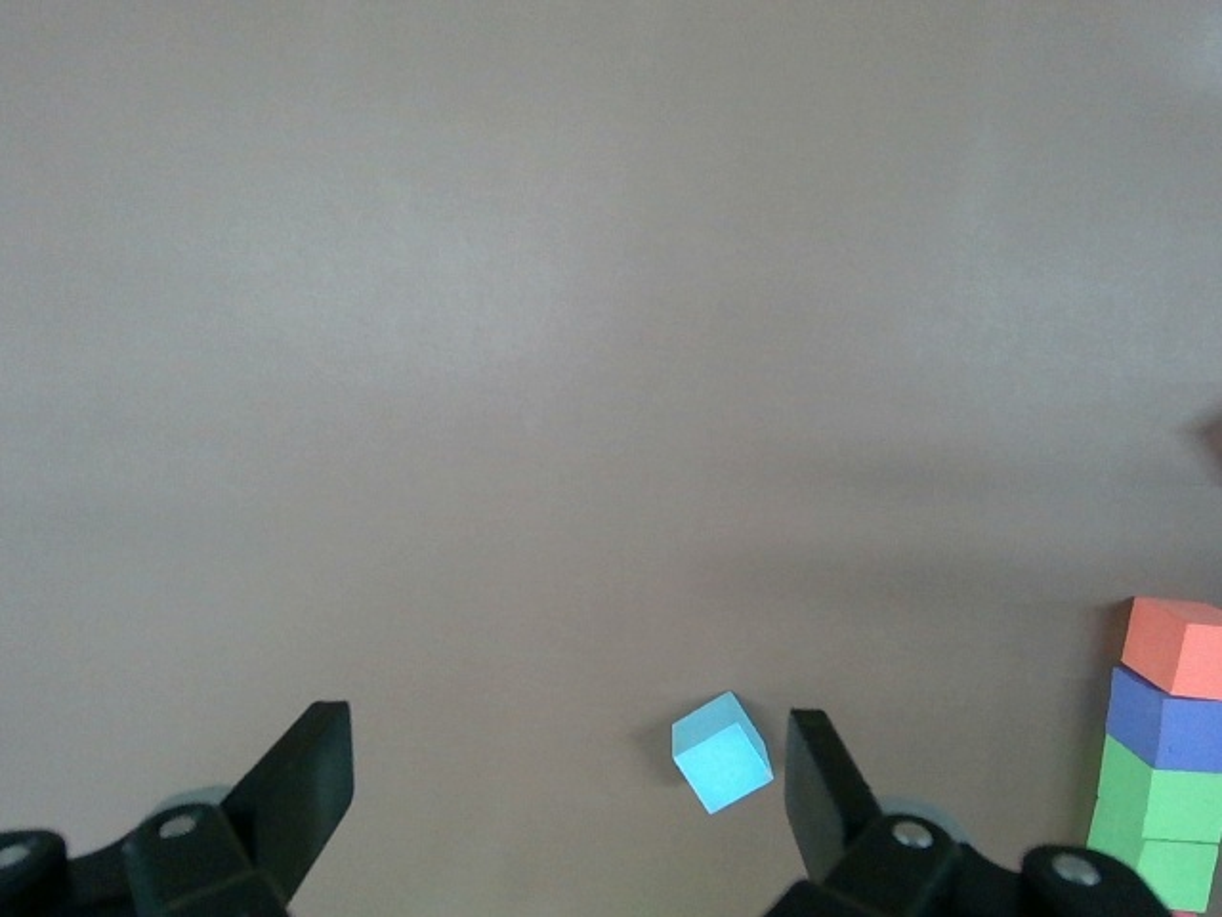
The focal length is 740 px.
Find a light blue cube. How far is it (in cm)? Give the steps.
Location: (720, 753)
Edges: (695, 711), (744, 795)
Span in pixels = sqrt((744 - 695)^2 + (795 - 711)^2) = 97 px
True span: about 7.7 cm
Depth = focal length * true span / span in pixels = 740 * 7.7 / 97 = 58.7 cm
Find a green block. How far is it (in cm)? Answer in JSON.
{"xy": [1152, 788], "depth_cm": 58.7}
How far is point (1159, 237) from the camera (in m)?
0.58
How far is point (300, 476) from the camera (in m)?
0.64
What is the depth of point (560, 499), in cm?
63.5
